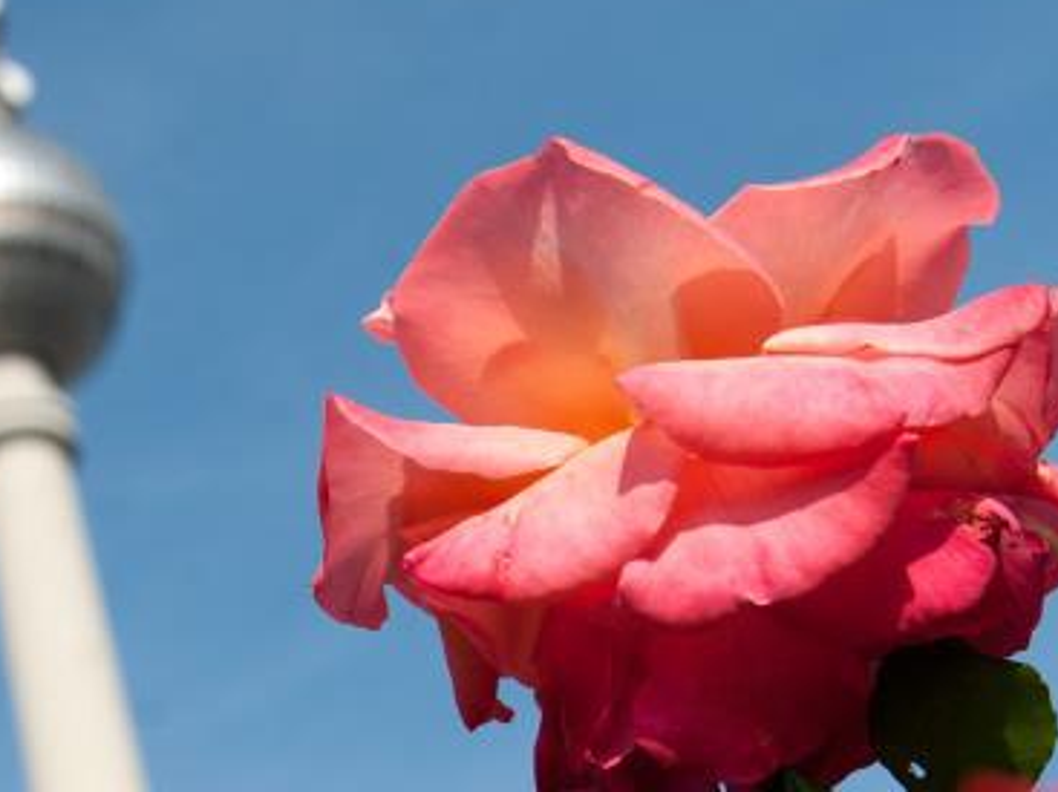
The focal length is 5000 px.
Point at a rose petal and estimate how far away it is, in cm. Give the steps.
Location: (569, 292)
Edges: (387, 318), (753, 266)
Span in the image = √((753 − 387)² + (318 − 266)²) = 370 px
Real span ≈ 5.5 cm
Distance = focal length × real span / span in the image = 5000 × 5.5 / 370 = 74.3 cm
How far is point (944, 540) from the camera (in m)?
0.711
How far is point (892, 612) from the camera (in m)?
0.702
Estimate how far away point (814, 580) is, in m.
0.684
